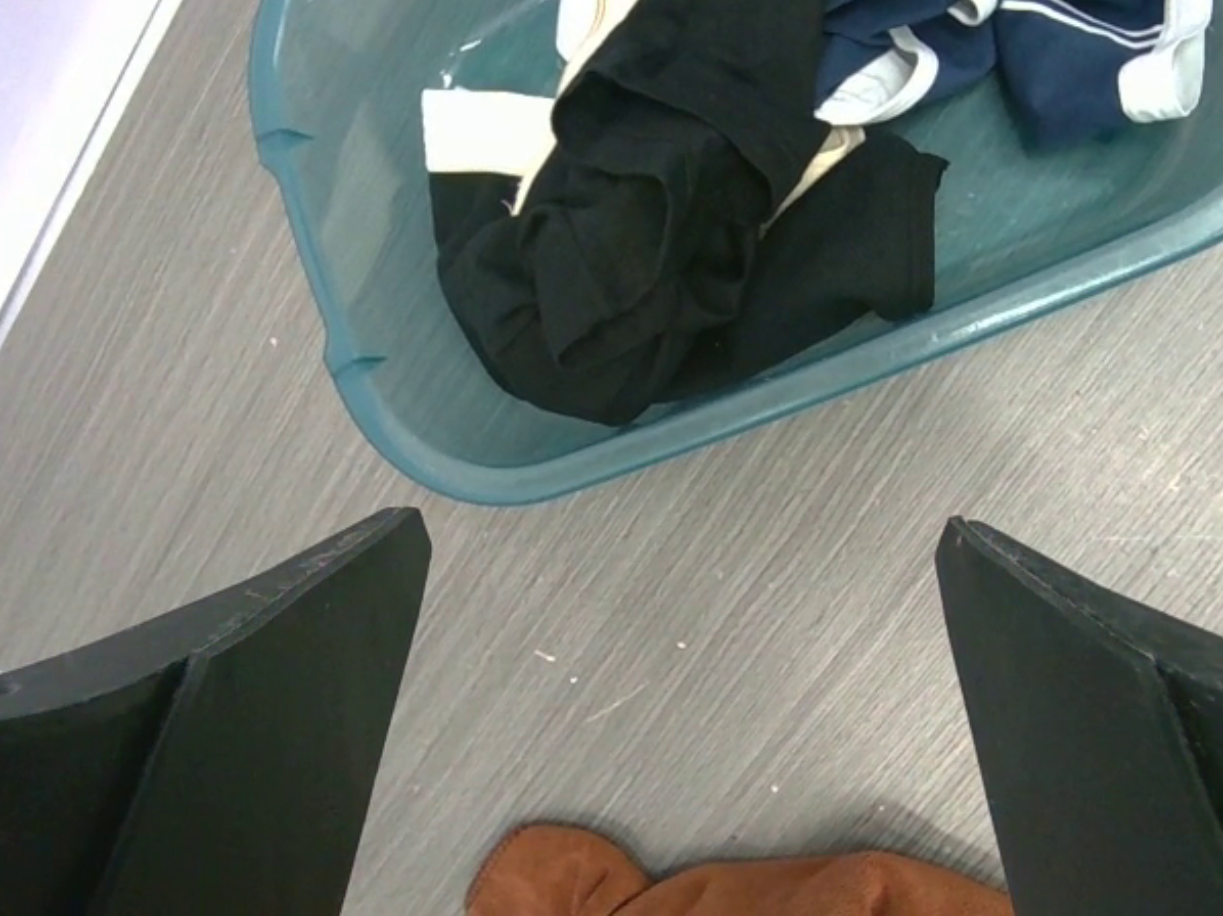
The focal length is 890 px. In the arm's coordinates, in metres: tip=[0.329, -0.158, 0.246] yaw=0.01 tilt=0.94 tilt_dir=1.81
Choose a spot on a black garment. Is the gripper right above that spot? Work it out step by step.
Black garment: at (628, 293)
Going straight down, the gripper lands at: (849, 491)
Error right in the picture ≈ -0.054 m
Error up in the picture ≈ 0.066 m
Picture right, in the arm's axes = (cos(yaw), sin(yaw)) = (cos(0.01), sin(0.01)) = (1.000, 0.010)
Picture up, in the arm's axes = (-sin(yaw), cos(yaw)) = (-0.010, 1.000)
Move = error right × picture right + error up × picture up = -0.054 × (1.000, 0.010) + 0.066 × (-0.010, 1.000) = (-0.055, 0.065) m
New position = tip + move = (0.329, -0.158) + (-0.055, 0.065) = (0.274, -0.093) m
Length of the move = √((-0.055)² + 0.065²) = 0.085 m
Lined up (within 0.02 m)? 0.085 ≥ 0.02, so no
